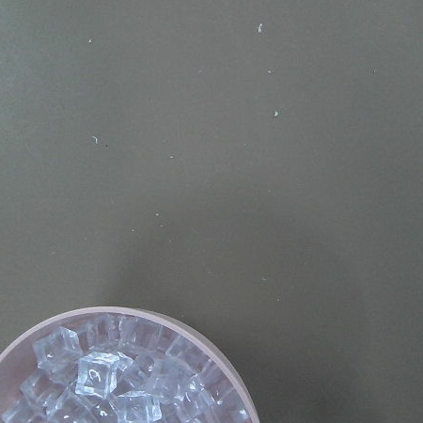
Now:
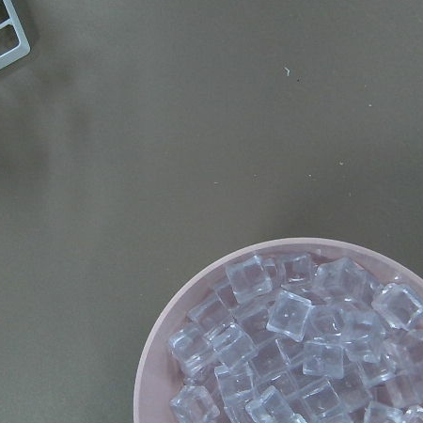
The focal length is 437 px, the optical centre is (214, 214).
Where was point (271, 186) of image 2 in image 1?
[101, 246]
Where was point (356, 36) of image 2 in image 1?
[148, 95]
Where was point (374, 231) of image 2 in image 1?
[196, 270]
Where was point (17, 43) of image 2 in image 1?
out of view
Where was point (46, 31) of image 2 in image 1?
out of view
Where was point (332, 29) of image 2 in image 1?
[127, 93]
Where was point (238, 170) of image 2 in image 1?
[70, 236]
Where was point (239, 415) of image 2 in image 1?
out of view
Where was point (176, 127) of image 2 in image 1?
[10, 207]
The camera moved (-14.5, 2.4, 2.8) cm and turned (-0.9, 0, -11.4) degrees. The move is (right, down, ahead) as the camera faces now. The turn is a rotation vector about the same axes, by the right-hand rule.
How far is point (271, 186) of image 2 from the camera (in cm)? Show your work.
In image 1: (101, 246)
Lens distortion: small
Without the rotation = (101, 246) rotated by (0.9, 0, 11.4) degrees = (98, 216)
Shift in x = 98 − 271 = -173 px
Pixels from centre = 98 − 214 = -116 px
Depth = (focal length × move right − pixels from centre × move ahead) ÷ shift = (437 × (-14.5) − (-116) × 2.8) ÷ (-173) = (-6336.5 − (-324.8)) ÷ (-173) = -6011.7 ÷ (-173) = 34.7 cm
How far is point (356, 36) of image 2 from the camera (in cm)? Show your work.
In image 1: (148, 95)
Lens distortion: small
Without the rotation = (148, 95) rotated by (0.9, 0, 11.4) degrees = (173, 77)
Shift in x = 173 − 356 = -183 px
Pixels from centre = 173 − 214 = -41 px
Depth = (focal length × move right − pixels from centre × move ahead) ÷ shift = (437 × (-14.5) − (-41) × 2.8) ÷ (-183) = (-6336.5 − (-114.8)) ÷ (-183) = -6221.7 ÷ (-183) = 34.0 cm
